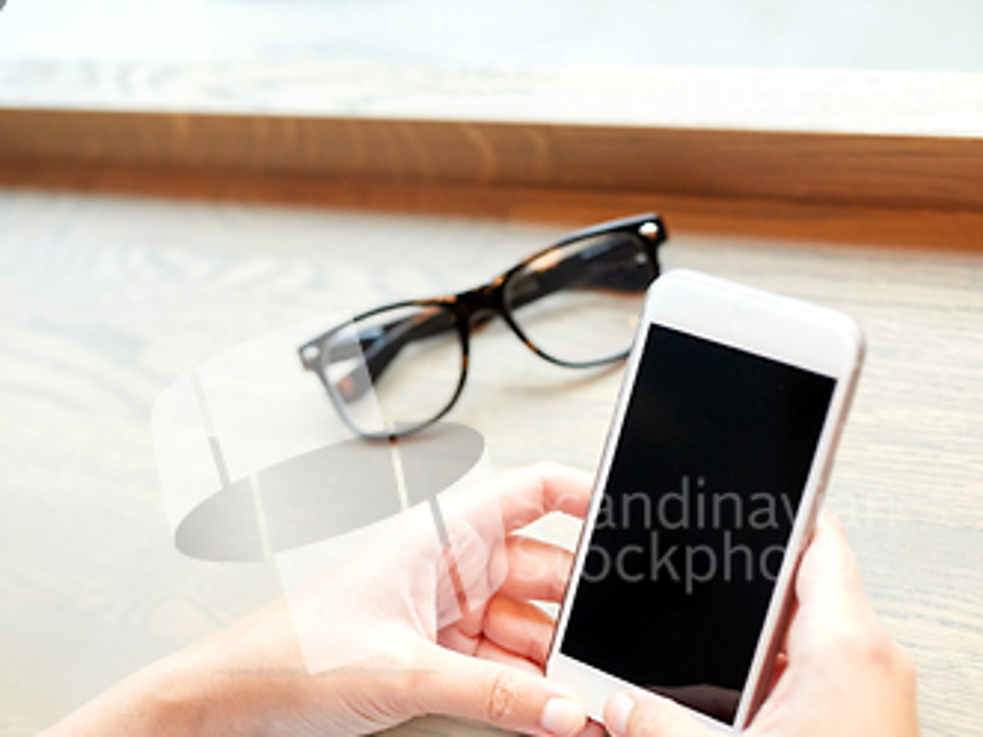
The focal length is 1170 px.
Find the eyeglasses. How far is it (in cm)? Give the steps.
Location: (530, 298)
Edges: (328, 390), (666, 239)
Span in the image = sqrt((666 - 328)^2 + (390 - 239)^2) = 370 px
Actual span: about 13.3 cm
Distance = focal length * actual span / span in the image = 1170 * 13.3 / 370 = 42.1 cm
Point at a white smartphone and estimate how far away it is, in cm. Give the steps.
Location: (705, 497)
Edges: (598, 717), (764, 295)
Span in the image = sqrt((764 - 598)^2 + (717 - 295)^2) = 453 px
Actual span: about 12.5 cm
Distance = focal length * actual span / span in the image = 1170 * 12.5 / 453 = 32.3 cm
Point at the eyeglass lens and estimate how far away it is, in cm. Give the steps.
Location: (583, 298)
Edges: (521, 331), (651, 260)
Span in the image = sqrt((651 - 521)^2 + (331 - 260)^2) = 148 px
Actual span: about 5.3 cm
Distance = focal length * actual span / span in the image = 1170 * 5.3 / 148 = 41.9 cm
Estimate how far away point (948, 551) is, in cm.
34.6
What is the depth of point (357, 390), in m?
0.417
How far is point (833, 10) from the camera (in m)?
0.441
